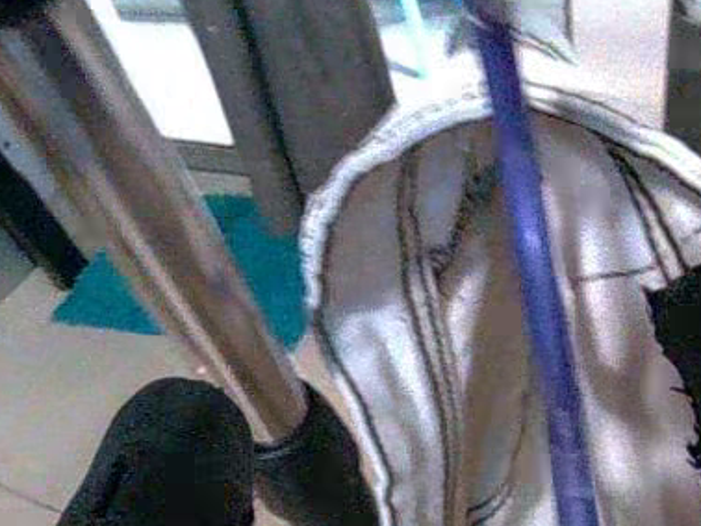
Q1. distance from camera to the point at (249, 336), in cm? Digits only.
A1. 16

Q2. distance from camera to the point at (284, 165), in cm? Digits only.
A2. 105

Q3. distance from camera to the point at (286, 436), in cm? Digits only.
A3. 18

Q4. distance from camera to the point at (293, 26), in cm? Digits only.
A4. 85

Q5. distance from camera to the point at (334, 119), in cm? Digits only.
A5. 93

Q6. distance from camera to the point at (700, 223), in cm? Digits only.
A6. 10

